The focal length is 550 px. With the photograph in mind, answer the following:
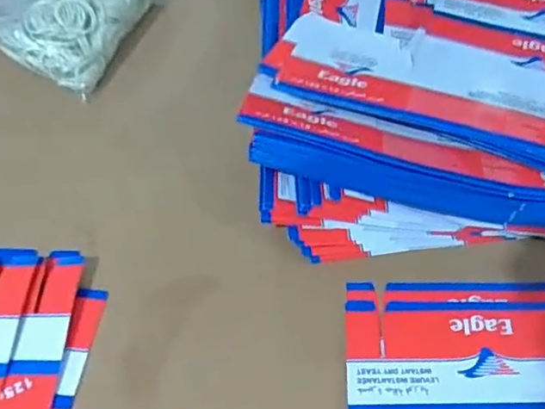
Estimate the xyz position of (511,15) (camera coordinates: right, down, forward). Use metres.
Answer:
(0.263, -0.205, 0.602)

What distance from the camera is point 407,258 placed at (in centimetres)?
49.3

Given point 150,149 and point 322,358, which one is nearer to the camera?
point 322,358

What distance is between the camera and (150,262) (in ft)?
1.642

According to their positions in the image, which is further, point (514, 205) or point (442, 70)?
point (442, 70)

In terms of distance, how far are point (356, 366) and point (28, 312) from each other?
267 millimetres

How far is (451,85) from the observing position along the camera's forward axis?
52.2 cm

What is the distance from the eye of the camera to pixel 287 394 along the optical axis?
1.398 feet

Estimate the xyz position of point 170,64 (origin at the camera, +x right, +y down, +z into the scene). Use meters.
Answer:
(-0.105, -0.146, 0.644)

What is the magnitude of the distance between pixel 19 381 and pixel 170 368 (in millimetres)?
110

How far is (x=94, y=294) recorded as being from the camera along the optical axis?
0.484 meters

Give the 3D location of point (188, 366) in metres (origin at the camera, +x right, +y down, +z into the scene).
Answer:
(-0.066, 0.131, 0.445)

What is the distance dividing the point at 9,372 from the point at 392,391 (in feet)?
0.971

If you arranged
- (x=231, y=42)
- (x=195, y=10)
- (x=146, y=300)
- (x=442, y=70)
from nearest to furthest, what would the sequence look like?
(x=146, y=300) < (x=442, y=70) < (x=231, y=42) < (x=195, y=10)

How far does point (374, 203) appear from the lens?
0.482m

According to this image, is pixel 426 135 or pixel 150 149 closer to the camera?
pixel 426 135

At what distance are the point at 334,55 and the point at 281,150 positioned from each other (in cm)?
15.0

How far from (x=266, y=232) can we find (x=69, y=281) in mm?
168

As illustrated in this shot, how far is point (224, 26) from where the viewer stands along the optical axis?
69.1 cm

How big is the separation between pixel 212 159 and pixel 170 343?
187 millimetres

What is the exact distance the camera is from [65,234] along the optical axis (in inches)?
20.55

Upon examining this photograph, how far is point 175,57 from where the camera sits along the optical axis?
0.651m

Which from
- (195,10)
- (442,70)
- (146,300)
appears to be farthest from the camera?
(195,10)
